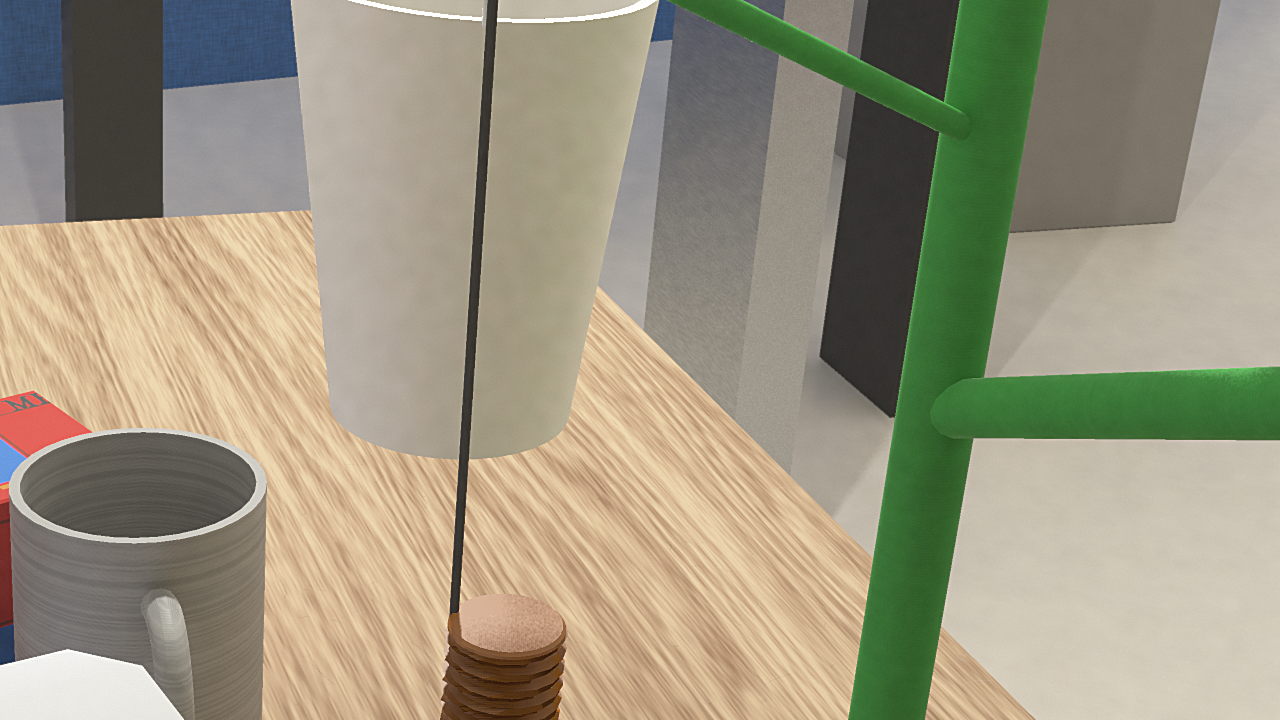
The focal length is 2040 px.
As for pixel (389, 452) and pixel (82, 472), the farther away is pixel (389, 452).
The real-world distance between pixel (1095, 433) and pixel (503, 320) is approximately 6.3 inches.
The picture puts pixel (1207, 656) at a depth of 80.2 inches.
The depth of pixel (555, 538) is 31.0 inches.
